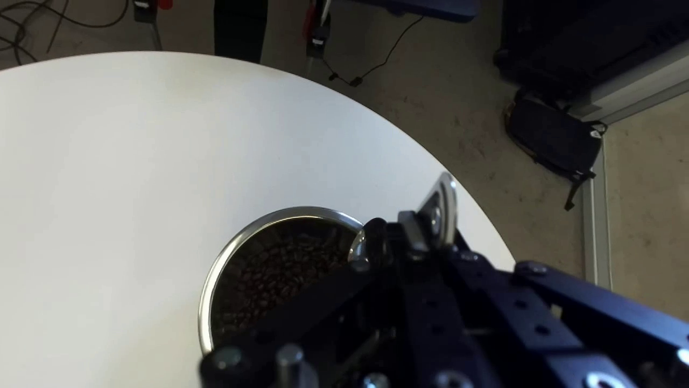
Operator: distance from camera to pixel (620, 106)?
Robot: 1.495 m
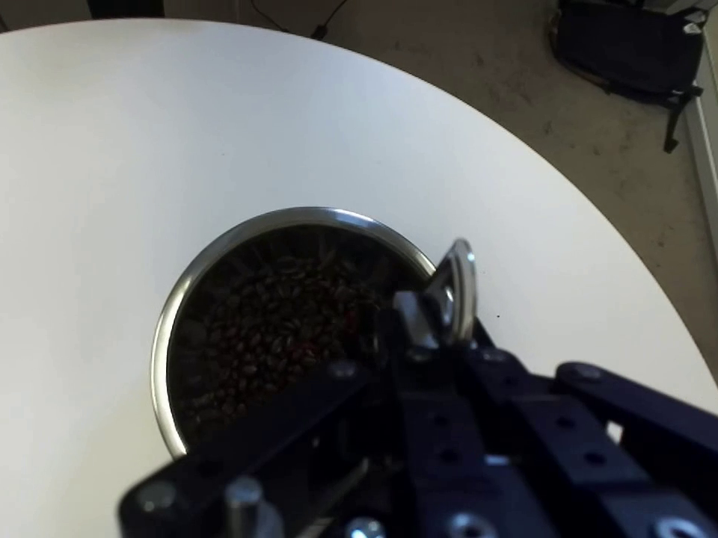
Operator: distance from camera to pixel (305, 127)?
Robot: 0.445 m
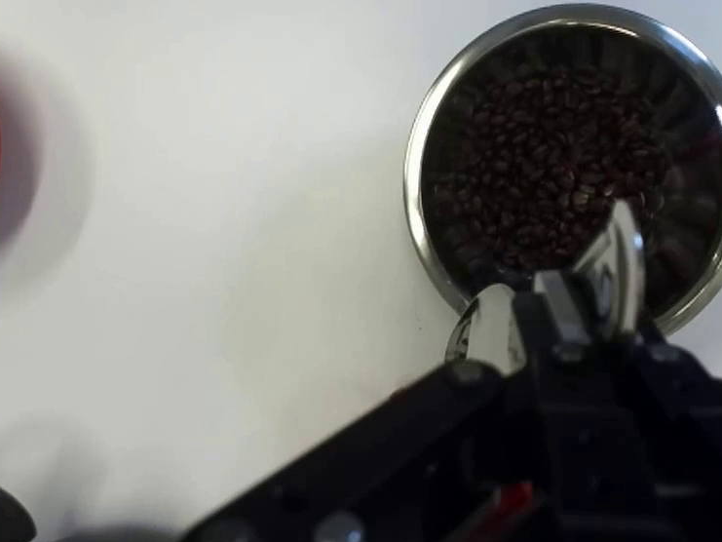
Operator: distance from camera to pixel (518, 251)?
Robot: 0.449 m
